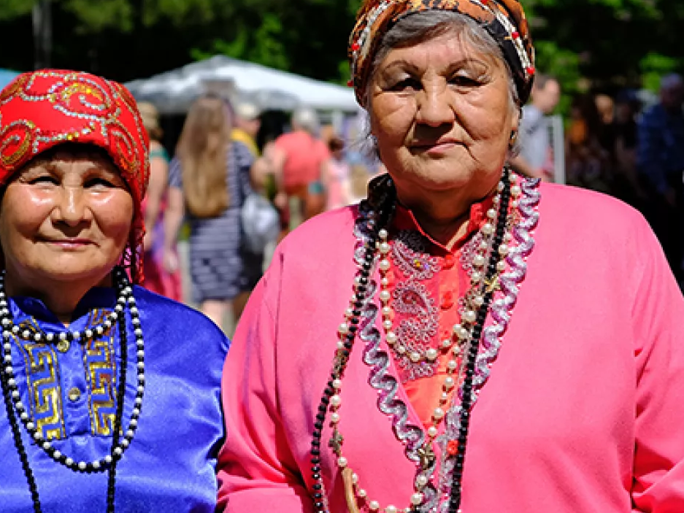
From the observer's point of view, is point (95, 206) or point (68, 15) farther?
point (68, 15)

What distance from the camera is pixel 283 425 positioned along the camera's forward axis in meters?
2.58

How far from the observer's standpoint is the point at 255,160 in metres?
11.3

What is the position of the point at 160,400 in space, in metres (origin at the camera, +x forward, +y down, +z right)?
(2.82, 0.26, -0.32)

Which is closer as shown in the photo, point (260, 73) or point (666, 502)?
point (666, 502)

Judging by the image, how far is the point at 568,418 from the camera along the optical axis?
2.40 metres

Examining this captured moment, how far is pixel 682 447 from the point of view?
7.99 feet

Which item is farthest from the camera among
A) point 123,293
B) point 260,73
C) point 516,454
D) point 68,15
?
point 68,15

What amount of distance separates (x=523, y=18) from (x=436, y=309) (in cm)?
50

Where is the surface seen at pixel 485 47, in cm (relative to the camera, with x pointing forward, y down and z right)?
(255, -33, 23)

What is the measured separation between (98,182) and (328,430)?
66 cm

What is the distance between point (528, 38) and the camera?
105 inches

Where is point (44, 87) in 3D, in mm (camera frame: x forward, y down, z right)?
(2828, -300, -529)

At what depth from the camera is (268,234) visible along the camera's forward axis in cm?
1079

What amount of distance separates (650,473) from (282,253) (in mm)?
708

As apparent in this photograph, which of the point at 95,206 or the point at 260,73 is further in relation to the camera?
the point at 260,73

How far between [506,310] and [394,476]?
1.03 feet

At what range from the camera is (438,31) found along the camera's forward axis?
99.6 inches

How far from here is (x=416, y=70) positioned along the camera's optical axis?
254 cm

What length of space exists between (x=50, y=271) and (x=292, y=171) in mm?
11394

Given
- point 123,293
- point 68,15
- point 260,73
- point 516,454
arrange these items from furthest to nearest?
point 68,15 → point 260,73 → point 123,293 → point 516,454

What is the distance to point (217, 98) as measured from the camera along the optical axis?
1044 centimetres

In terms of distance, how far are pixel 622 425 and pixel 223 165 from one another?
7.95 metres
